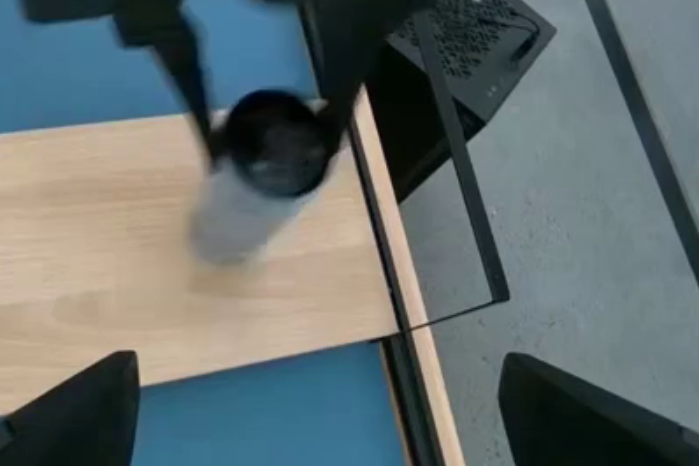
Query: Quick one: fingertip distance to the shelf board located at <21, 280>, in centimetres? A rough figure will do.
Result: 33
Query: does the gripper's pointing line pass within 1 cm of the can located at <239, 192>
Write 1 for yes and 0 for no.
Result: 0
Query: Is the can located at <239, 192> beyond where the jaws end up after a 10 cm advance along their pointing direction? Write 1 for yes and 0 for no.
Result: 1
